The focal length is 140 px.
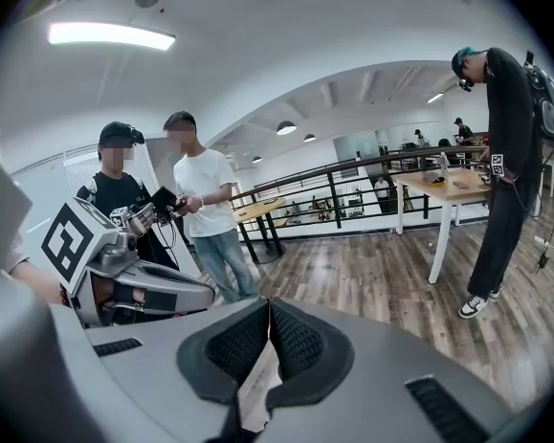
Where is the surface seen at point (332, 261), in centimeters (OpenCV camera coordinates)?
(65.4, 46.9, 160.5)

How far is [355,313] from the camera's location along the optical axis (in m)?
0.925

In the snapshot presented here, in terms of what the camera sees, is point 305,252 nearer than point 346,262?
No

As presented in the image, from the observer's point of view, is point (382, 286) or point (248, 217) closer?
point (382, 286)

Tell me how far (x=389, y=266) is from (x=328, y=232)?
3.363 feet

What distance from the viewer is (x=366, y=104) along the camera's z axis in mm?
5048

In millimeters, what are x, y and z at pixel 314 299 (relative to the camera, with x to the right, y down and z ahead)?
(343, 703, 1197)

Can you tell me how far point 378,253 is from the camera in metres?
1.460

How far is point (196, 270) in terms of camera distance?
83.75 inches

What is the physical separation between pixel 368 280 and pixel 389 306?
1.080 feet

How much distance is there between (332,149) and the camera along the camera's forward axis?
260.49 inches

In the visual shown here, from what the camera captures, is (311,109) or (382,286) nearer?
(382,286)

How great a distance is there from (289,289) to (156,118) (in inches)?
129.64

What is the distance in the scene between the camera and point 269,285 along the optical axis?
1.542 meters

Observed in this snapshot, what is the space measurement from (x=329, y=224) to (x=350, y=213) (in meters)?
0.492

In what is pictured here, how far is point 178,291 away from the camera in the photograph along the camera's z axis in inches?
4.72

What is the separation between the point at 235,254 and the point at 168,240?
1.347 metres

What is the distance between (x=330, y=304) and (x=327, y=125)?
762.9 centimetres

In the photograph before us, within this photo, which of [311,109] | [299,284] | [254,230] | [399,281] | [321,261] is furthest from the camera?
[311,109]

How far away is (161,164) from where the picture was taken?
1946mm

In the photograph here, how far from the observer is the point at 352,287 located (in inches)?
46.10

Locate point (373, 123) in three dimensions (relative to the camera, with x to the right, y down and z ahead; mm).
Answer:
(4821, -4862, 5686)

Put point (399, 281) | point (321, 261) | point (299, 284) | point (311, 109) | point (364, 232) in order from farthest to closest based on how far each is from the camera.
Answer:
1. point (311, 109)
2. point (364, 232)
3. point (321, 261)
4. point (299, 284)
5. point (399, 281)
